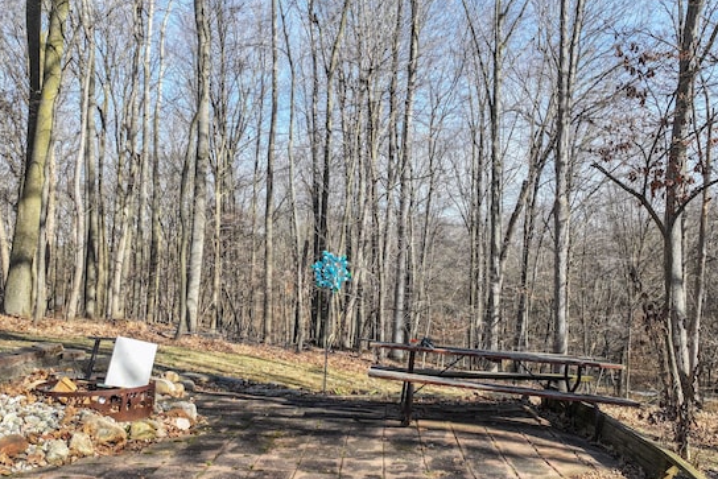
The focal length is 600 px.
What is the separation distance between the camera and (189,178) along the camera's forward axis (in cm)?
1680

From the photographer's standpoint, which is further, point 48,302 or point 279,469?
point 48,302

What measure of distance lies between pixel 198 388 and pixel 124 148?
1600 centimetres

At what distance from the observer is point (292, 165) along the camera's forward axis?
16568 mm

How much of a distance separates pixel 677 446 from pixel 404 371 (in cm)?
238

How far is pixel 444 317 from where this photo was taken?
87.0 ft

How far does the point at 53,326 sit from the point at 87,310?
531 centimetres

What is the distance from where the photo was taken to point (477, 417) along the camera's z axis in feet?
17.8

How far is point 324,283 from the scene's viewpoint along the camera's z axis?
396 inches

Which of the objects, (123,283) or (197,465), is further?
(123,283)

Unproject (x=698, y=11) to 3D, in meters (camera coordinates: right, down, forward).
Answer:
(3.68, -2.47, 6.39)

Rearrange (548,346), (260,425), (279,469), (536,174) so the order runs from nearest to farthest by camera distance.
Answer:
(279,469)
(260,425)
(536,174)
(548,346)

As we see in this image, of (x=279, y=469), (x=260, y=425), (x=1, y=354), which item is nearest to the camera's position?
(x=279, y=469)

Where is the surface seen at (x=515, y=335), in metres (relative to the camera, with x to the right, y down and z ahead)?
(4.32, 2.66, 16.28)

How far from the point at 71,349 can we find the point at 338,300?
10546 millimetres

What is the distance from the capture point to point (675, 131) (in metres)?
5.83

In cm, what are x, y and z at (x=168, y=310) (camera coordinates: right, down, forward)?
(-920, 345, 2908)

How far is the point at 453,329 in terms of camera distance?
2834cm

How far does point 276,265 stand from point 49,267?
13.0 meters

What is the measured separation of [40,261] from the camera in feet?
37.0

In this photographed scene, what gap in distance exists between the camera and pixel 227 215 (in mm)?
23950

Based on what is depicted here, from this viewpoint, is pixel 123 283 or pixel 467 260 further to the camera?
pixel 467 260

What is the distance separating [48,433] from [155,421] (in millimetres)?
766
